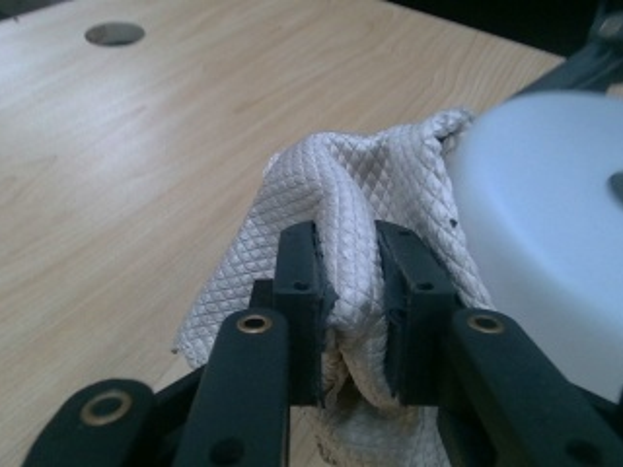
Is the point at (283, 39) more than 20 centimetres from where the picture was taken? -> Yes
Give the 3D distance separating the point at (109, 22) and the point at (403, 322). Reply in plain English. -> Between the point at (109, 22) and the point at (403, 322), the distance is 41.6 centimetres.
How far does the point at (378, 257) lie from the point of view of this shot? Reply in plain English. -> The point at (378, 257) has a depth from the camera of 9.0 centimetres.
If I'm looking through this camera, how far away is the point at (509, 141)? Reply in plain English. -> The z-distance from the camera to the point at (509, 141) is 8.5 centimetres.
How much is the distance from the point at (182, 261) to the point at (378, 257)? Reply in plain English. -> A straight line from the point at (182, 261) to the point at (378, 257) would be 14.5 centimetres long.
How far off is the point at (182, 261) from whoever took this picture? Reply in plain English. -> The camera sees the point at (182, 261) at a depth of 21.2 centimetres.
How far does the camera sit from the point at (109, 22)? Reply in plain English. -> The camera is separated from the point at (109, 22) by 37.7 centimetres.
